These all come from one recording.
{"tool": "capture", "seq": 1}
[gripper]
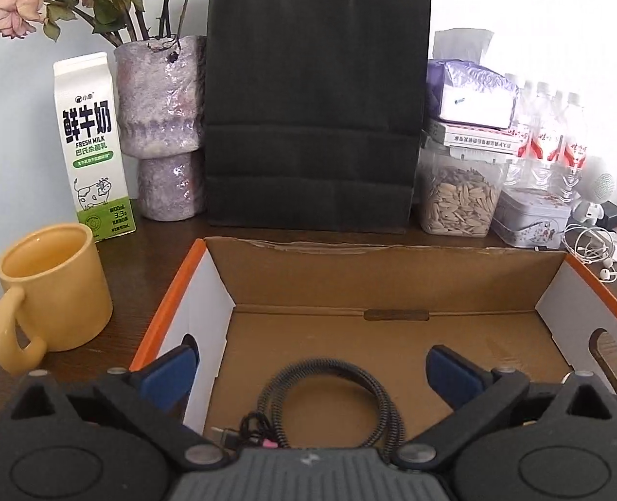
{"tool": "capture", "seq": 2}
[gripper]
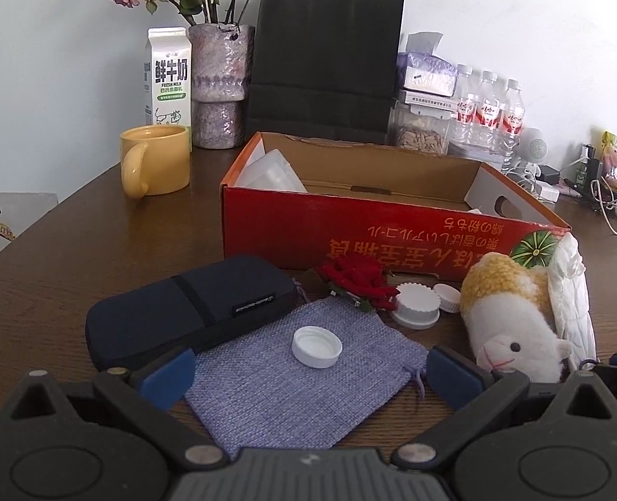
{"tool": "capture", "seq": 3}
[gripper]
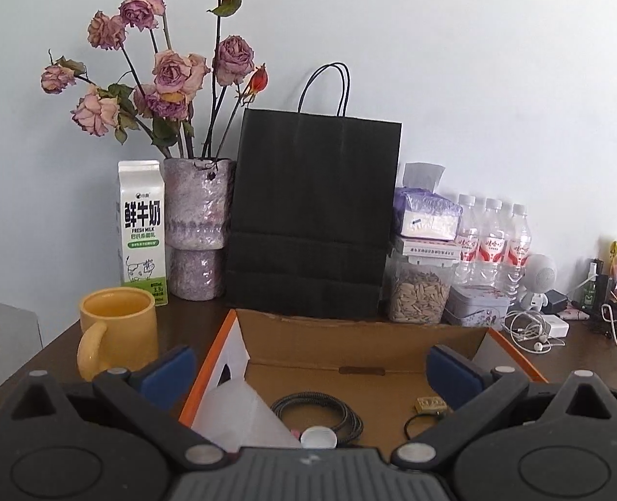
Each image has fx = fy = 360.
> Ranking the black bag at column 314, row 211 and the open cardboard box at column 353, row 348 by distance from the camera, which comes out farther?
black bag
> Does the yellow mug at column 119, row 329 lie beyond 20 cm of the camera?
yes
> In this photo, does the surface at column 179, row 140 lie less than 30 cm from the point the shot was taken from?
no
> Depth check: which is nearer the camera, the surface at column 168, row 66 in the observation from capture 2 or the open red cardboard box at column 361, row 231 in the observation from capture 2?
open red cardboard box at column 361, row 231 in the observation from capture 2
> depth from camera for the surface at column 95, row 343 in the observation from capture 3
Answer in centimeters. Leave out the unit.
31.0
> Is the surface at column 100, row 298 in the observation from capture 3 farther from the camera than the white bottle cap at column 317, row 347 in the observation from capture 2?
yes
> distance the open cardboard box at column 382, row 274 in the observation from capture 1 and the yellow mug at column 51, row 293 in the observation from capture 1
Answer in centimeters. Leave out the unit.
26.0
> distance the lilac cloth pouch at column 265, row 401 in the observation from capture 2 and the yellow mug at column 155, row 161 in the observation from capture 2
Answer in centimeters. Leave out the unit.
34.0
